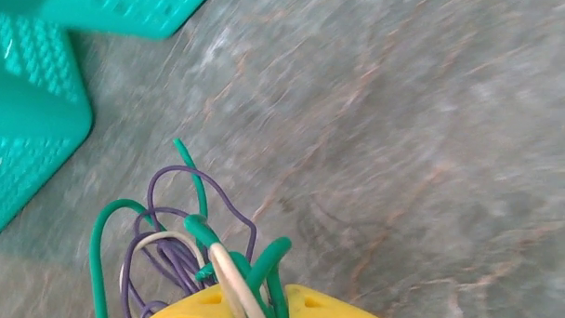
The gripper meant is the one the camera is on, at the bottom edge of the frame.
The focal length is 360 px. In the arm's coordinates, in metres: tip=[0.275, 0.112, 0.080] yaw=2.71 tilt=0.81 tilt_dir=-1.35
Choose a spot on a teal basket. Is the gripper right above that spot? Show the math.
Teal basket: pixel (31, 113)
Spot straight below the gripper: (361, 274)
Error right in the image ≈ -0.177 m
Error up in the image ≈ 0.085 m
Image right, in the arm's axes = (cos(yaw), sin(yaw)) = (cos(2.71), sin(2.71)) = (-0.908, 0.418)
Image up, in the arm's axes = (-sin(yaw), cos(yaw)) = (-0.418, -0.908)
Move = error right · image right + error up · image up = -0.177 · (-0.908, 0.418) + 0.085 · (-0.418, -0.908) = (0.125, -0.151) m
Goal = tip + move = (0.275, 0.112) + (0.125, -0.151) = (0.400, -0.039) m
Distance to move = √(0.125² + (-0.151)²) = 0.196 m
Lined up (within 0.02 m)? 0.196 ≥ 0.02, so no
